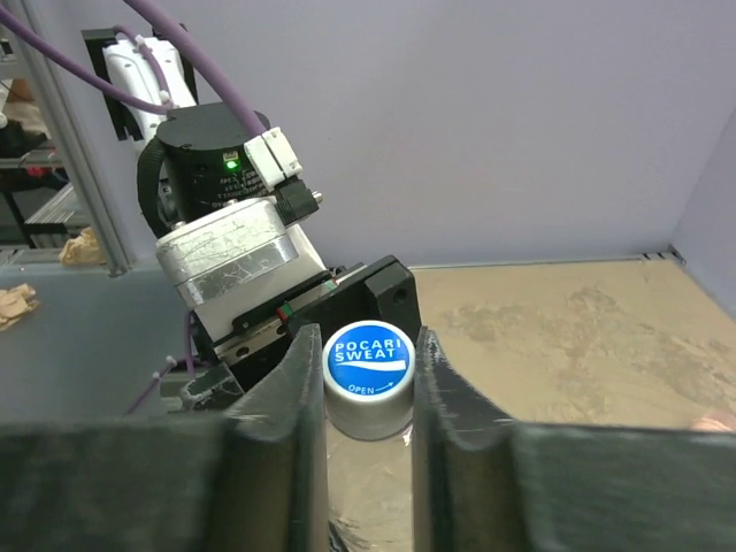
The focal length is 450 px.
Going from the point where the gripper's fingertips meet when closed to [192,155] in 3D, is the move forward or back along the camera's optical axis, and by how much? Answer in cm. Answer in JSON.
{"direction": "forward", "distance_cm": 5.6}

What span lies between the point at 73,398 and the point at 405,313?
562 mm

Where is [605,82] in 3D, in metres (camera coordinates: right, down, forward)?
(0.352, -0.309, 0.689)

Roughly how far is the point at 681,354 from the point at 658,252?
314mm

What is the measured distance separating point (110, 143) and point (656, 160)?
0.899m

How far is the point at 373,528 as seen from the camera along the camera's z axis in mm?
452

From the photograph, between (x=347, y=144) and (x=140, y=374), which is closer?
(x=140, y=374)

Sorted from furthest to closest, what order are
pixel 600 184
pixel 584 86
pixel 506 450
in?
pixel 600 184 > pixel 584 86 > pixel 506 450

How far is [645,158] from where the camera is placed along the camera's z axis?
0.772 metres

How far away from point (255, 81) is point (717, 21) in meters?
0.673

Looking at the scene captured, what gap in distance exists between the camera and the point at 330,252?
0.841 meters

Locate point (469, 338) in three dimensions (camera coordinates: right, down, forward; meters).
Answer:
(0.137, 0.082, 0.671)

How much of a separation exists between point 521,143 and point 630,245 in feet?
1.110

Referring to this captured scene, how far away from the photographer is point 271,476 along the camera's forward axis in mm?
37

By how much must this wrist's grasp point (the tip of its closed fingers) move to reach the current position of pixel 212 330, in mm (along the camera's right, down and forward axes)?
(-69, 3, 44)

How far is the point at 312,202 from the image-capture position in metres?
0.166

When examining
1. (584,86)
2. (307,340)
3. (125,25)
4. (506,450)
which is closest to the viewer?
(506,450)

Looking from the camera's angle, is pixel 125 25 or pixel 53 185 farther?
pixel 53 185

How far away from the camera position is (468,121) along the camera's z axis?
2.333 ft

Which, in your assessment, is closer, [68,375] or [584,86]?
[68,375]

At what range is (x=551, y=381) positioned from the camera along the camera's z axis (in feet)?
1.986

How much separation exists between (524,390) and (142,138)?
1.772 feet

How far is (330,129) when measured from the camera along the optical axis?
2.305 feet

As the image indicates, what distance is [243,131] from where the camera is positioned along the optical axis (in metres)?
0.215

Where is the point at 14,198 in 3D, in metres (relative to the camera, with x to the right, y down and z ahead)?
(-1.134, -0.264, 1.396)

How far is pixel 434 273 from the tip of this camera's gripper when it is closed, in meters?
0.659

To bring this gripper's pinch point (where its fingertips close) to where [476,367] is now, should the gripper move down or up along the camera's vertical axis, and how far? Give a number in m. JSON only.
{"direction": "down", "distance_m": 0.099}
